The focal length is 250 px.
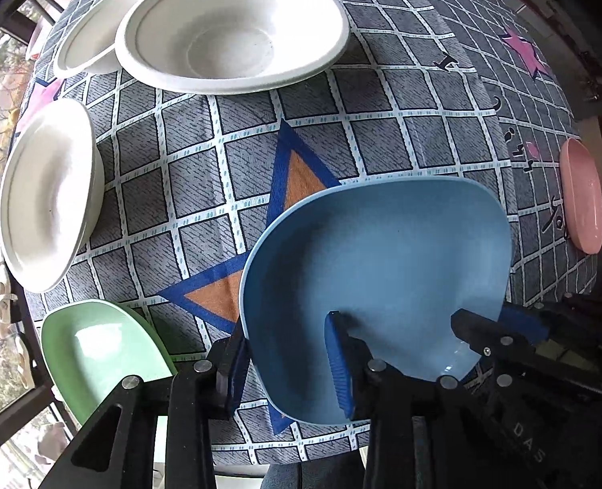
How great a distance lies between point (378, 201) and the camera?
11.0 cm

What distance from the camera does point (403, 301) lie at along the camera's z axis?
12.8 centimetres

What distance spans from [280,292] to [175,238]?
0.349 feet

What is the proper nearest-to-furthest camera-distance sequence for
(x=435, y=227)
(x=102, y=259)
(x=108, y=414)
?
1. (x=108, y=414)
2. (x=435, y=227)
3. (x=102, y=259)

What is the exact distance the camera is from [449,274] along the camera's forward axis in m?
0.13

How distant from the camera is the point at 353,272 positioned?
0.12 metres

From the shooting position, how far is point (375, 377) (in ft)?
0.23

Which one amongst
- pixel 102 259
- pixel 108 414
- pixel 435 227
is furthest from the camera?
pixel 102 259

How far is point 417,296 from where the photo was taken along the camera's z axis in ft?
0.42

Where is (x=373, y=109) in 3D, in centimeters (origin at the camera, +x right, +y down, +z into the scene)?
(6.1, -11.3, 17.8)

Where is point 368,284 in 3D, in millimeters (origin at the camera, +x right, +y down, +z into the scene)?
(35, 21, 125)

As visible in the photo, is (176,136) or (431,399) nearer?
(431,399)

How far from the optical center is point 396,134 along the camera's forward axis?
180 mm

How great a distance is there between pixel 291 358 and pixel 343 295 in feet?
0.15

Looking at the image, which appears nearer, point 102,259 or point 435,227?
point 435,227

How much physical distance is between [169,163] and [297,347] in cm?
16.5

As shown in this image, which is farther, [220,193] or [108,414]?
[220,193]

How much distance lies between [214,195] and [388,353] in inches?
6.32

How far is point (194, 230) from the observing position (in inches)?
6.87

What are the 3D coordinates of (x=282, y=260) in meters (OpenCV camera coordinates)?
(-0.009, 0.007, 0.115)

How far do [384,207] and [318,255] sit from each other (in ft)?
0.13

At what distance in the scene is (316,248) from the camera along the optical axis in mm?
117

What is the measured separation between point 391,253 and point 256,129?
0.13 meters
